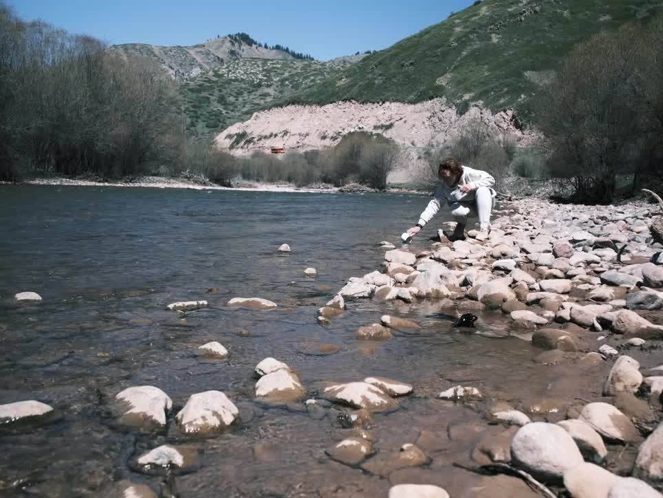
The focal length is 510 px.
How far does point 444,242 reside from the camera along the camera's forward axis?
9.40 meters

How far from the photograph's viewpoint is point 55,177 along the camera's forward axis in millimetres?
34557

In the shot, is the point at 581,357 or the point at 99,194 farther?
the point at 99,194

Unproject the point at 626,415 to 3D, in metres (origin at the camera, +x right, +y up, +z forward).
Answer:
(1.47, -0.83, 2.48)

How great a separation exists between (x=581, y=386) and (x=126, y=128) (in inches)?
1555

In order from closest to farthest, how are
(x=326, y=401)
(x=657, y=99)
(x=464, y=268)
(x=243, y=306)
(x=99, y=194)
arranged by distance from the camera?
1. (x=326, y=401)
2. (x=243, y=306)
3. (x=464, y=268)
4. (x=657, y=99)
5. (x=99, y=194)

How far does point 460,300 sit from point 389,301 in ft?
2.46

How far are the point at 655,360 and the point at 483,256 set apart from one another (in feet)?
13.8

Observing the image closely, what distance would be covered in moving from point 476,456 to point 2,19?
122 ft

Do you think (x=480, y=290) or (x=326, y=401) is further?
(x=480, y=290)

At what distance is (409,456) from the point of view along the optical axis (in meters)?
2.26

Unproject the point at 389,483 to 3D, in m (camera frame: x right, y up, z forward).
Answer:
(0.24, -0.95, 2.07)

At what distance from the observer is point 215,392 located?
8.99 feet

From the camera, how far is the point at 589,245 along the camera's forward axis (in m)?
7.45

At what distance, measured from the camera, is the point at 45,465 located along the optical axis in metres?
2.23

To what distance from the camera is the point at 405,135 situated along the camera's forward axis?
206ft

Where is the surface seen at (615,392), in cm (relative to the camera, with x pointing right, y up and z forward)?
(156, -79, 273)

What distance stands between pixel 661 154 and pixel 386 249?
52.1 ft

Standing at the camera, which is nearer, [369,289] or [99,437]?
[99,437]

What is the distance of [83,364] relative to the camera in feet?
11.3

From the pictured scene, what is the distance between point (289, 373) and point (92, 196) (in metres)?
23.3

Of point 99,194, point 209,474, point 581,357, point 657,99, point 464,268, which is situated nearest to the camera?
point 209,474

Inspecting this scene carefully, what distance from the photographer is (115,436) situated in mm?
2476
